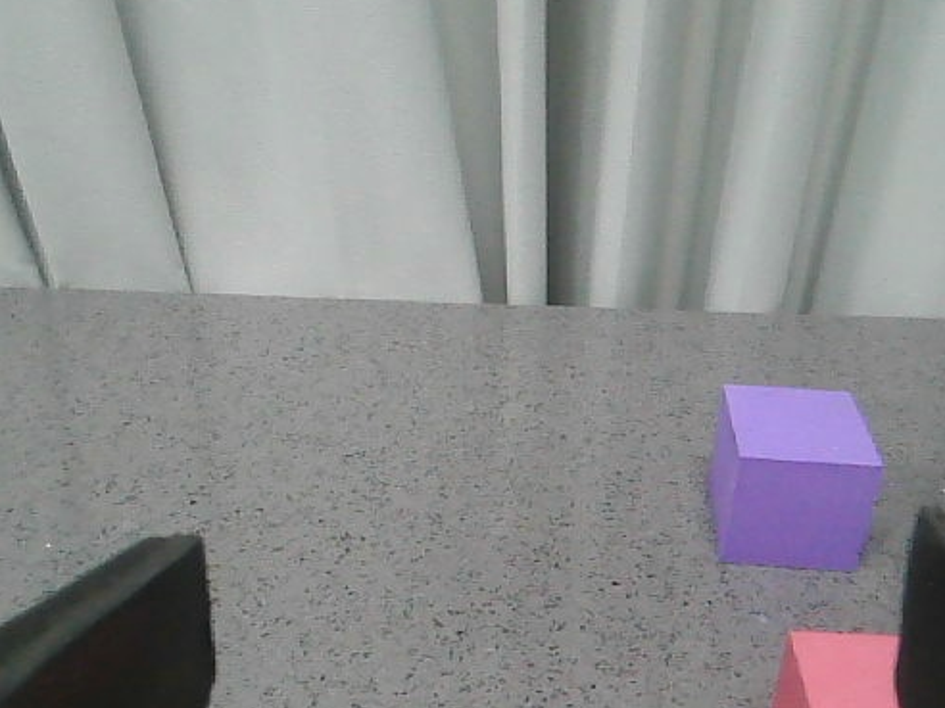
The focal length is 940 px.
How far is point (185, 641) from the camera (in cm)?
8.8
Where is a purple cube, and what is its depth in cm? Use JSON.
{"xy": [794, 463], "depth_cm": 39.7}
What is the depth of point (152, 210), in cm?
60.3
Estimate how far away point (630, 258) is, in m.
0.647
